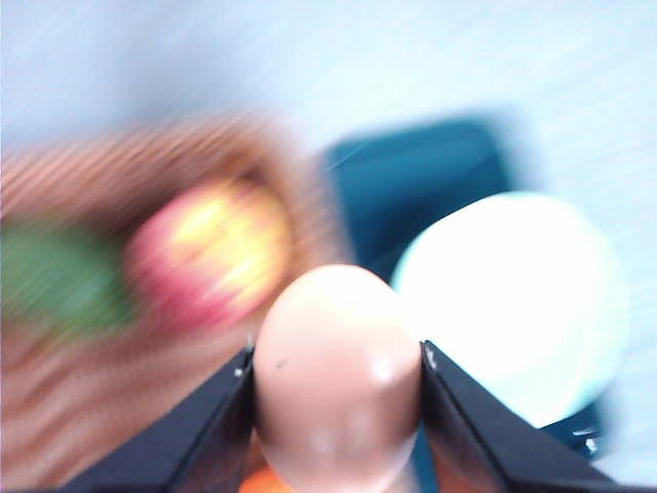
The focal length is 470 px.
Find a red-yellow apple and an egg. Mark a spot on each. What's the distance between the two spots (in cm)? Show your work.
Red-yellow apple: at (208, 257), depth ≈ 23.2 cm
Egg: at (336, 358), depth ≈ 10.5 cm
Offset in the image plane ≈ 6.8 cm
Depth offset = 23.2 - 10.5 = 12.7 cm
Distance = sqrt(offset in the image plane^2 + depth offset^2) = sqrt(6.8^2 + 12.7^2) = 14.4 cm
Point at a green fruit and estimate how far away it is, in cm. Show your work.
Location: (63, 281)
Opposite edges: (67, 228), (67, 332)
Span in pixels = 332 - 228 = 104 px
Physical span ≈ 5.3 cm
Depth = focal length * physical span / span in pixels = 470 * 5.3 / 104 = 24.0 cm
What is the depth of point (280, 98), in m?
0.351
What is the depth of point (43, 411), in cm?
25.7
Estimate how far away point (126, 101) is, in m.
0.322
